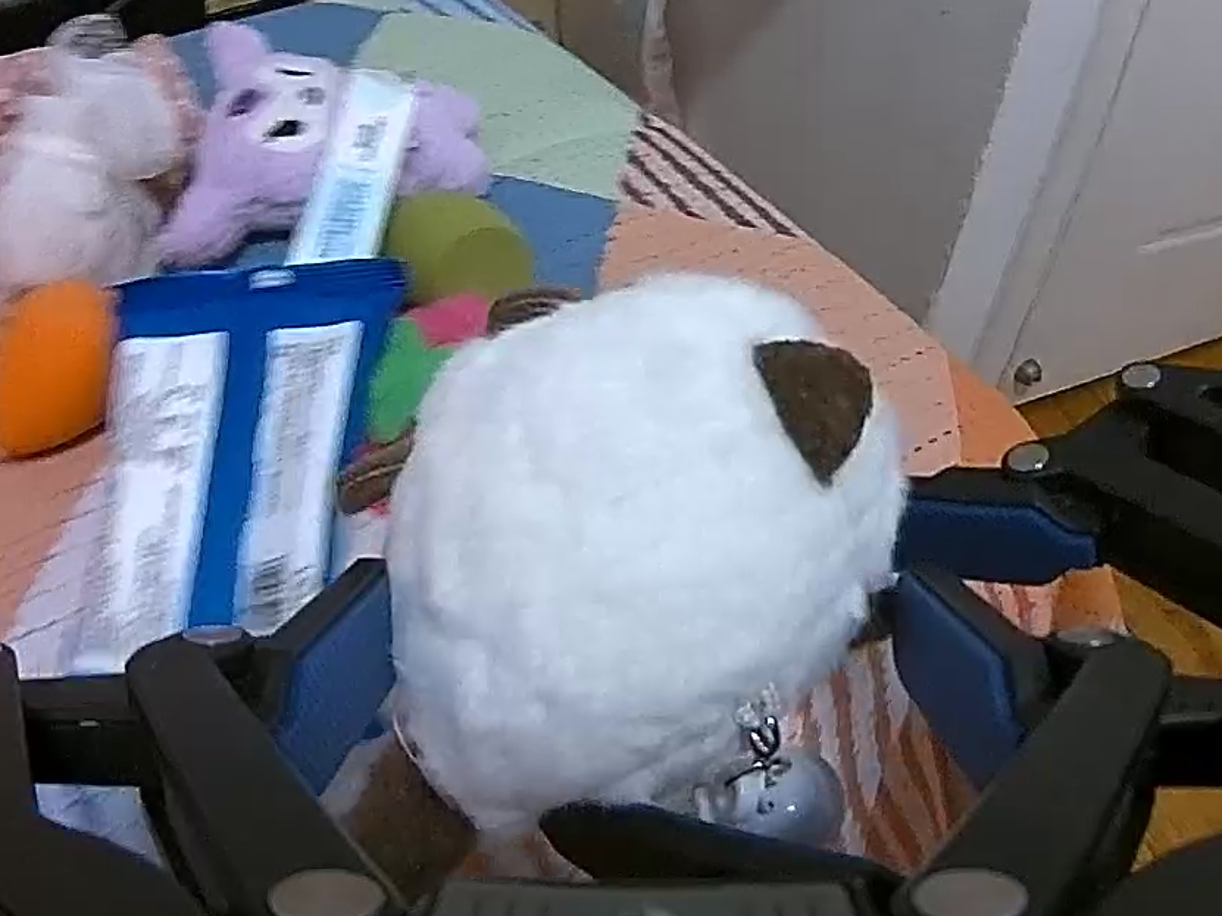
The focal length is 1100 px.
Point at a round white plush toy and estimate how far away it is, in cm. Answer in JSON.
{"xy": [628, 535], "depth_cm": 13.1}
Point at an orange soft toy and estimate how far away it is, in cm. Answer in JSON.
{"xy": [47, 366], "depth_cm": 26.5}
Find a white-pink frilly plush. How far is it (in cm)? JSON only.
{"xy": [40, 153], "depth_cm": 28.7}
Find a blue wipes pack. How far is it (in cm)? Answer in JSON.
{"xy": [246, 433], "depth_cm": 24.7}
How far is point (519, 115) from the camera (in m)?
0.43
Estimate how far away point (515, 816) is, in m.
0.13
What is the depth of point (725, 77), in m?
1.28
